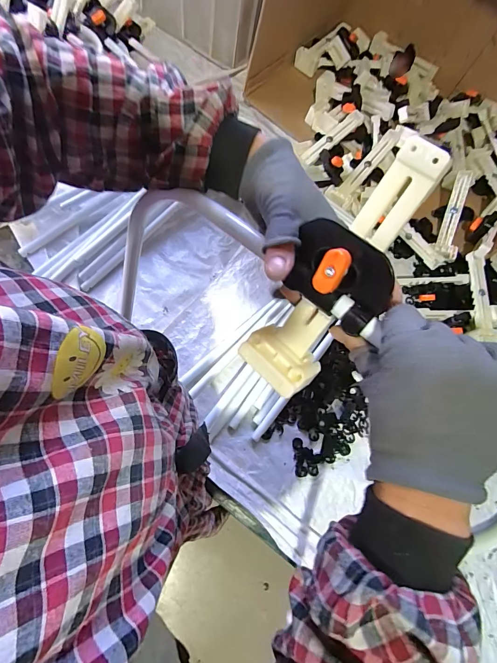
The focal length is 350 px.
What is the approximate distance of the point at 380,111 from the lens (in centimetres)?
84.3

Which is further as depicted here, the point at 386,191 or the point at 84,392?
the point at 386,191

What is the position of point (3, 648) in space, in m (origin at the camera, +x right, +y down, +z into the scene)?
(-0.081, 0.105, 0.116)

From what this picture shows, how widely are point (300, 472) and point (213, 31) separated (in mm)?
1114

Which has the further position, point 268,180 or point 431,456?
point 268,180

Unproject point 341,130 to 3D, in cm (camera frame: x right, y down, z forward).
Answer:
(21.9, -47.1, 81.9)

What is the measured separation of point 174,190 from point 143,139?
4.4cm

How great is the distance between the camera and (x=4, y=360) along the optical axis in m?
0.13

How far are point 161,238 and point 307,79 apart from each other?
2.201 ft

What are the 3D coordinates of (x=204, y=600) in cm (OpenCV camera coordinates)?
(-13.9, 85.8, 111.4)

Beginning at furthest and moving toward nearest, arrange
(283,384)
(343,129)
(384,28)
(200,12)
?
(384,28) > (200,12) > (343,129) > (283,384)

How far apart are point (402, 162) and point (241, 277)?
0.51m

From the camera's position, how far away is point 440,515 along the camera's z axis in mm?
190

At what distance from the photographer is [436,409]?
185mm

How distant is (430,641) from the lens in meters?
0.16

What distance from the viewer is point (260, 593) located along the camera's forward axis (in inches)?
44.26

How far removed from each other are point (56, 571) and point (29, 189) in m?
0.28

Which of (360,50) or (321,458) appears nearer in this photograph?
(321,458)

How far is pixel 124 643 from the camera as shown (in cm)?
16.4

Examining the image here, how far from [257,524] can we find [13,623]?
503 millimetres

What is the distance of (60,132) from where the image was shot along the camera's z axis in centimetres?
25.5

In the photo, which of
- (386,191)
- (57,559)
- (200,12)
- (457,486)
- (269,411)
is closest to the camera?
(57,559)

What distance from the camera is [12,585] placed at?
0.13m
